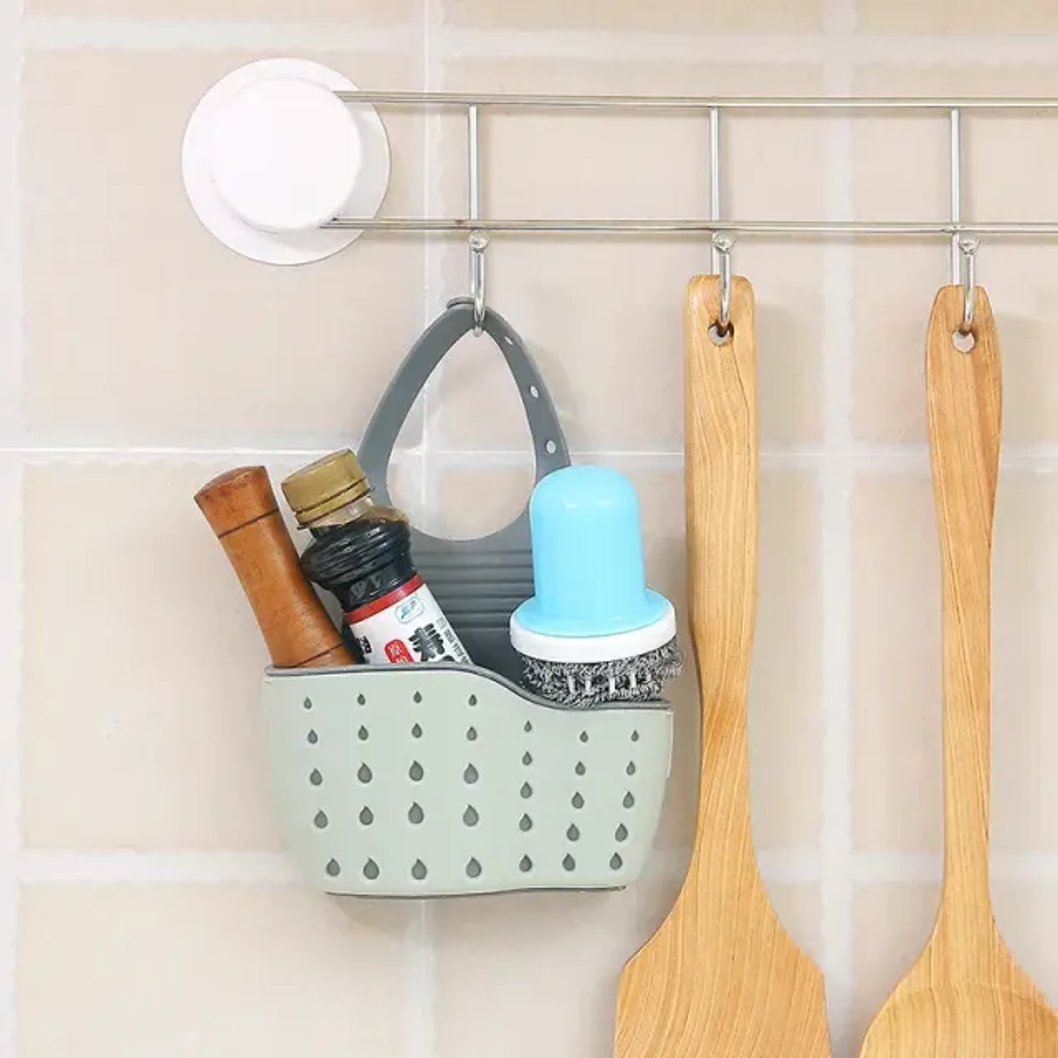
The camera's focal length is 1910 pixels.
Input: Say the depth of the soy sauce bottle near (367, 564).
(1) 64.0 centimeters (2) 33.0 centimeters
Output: 1
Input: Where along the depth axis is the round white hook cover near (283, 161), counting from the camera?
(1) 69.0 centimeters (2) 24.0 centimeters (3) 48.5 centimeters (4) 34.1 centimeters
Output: 1
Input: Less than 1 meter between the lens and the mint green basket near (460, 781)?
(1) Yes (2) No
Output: 1
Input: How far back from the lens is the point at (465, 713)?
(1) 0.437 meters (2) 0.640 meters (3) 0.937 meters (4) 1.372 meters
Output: 2
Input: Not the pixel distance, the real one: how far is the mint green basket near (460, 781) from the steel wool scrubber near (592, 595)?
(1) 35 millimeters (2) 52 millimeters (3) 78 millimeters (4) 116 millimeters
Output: 3
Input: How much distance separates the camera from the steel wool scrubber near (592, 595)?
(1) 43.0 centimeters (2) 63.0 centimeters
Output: 2
